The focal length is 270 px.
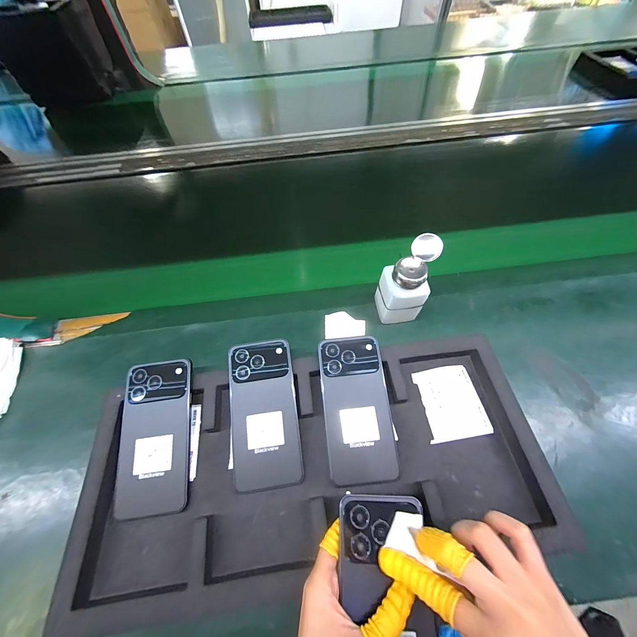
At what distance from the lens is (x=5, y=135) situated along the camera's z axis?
1.241m

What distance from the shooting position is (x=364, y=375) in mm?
325

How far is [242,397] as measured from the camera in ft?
1.033

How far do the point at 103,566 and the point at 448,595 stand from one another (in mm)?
311

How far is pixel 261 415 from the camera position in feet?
1.014

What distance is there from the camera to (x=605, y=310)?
398 millimetres

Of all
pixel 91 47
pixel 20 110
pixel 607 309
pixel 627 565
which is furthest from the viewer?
pixel 20 110

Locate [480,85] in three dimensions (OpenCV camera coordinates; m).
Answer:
(1.206, -1.742, 2.003)

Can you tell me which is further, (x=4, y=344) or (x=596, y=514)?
(x=4, y=344)

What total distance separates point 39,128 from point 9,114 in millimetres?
132

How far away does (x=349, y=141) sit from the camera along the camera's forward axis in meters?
0.655

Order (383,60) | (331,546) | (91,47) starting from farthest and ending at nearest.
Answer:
(383,60) > (91,47) > (331,546)

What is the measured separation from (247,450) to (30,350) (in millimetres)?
368

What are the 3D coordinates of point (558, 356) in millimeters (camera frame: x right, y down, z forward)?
(326, 52, 363)

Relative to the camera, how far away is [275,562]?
0.845 feet

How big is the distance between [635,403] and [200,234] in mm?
834

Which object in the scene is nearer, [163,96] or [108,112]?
[108,112]

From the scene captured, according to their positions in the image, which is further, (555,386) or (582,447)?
(555,386)

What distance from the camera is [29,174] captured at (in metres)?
0.664

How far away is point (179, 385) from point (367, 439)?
0.229 meters

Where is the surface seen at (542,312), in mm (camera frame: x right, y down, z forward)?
(330, -9, 394)

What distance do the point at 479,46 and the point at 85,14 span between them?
179.7 cm

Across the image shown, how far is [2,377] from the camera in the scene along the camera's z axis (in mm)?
364
